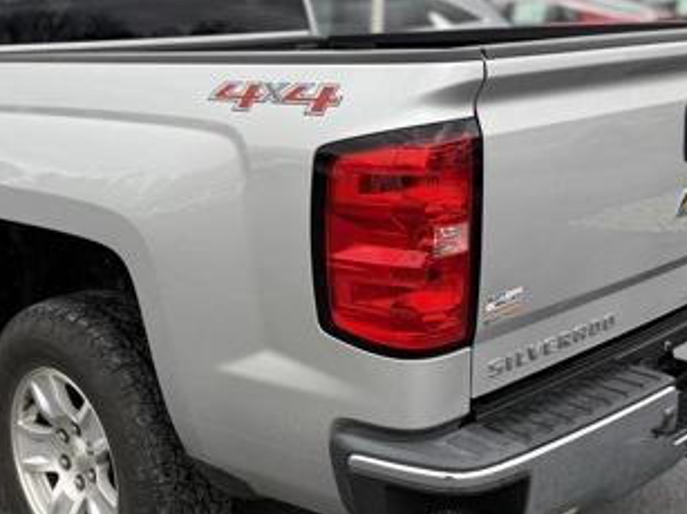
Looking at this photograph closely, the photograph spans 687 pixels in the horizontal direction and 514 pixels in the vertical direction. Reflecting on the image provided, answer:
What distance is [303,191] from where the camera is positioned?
6.95ft

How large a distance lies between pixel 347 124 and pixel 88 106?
2.66 feet

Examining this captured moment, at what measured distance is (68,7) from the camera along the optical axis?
146 inches

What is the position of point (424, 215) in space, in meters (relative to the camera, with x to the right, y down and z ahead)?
(0.15, -0.08, 2.06)

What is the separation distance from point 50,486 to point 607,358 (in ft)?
5.05

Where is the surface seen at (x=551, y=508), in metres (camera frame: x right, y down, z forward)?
(0.41, 0.50, 2.23)

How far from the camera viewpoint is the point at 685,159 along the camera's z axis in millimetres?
2661

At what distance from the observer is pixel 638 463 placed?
244 cm

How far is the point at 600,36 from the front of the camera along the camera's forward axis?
2558mm

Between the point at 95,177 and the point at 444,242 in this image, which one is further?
the point at 95,177

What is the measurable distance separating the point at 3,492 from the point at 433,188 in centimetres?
176

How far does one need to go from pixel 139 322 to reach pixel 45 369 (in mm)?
300

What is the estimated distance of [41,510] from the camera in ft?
9.78

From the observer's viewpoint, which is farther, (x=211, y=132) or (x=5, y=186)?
(x=5, y=186)

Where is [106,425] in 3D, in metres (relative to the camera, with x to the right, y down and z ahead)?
(-0.58, 0.41, 2.62)

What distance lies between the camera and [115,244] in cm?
249

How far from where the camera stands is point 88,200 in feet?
8.31

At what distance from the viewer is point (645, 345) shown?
8.82 feet

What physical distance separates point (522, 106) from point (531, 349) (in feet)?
1.69

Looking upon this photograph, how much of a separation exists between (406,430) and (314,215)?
45 centimetres
